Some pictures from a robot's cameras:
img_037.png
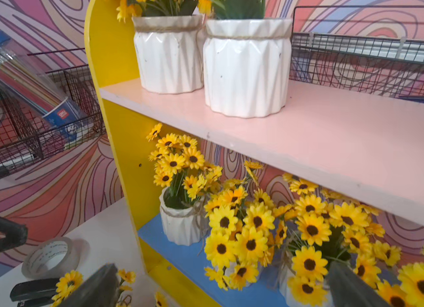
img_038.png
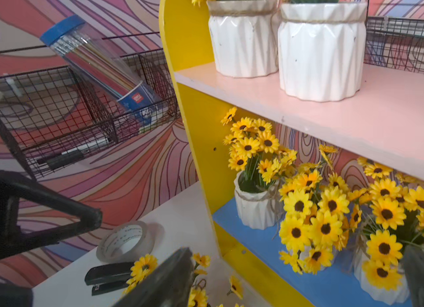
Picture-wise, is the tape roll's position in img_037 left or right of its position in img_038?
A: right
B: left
B: left

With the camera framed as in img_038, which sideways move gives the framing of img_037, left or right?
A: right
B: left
A: right

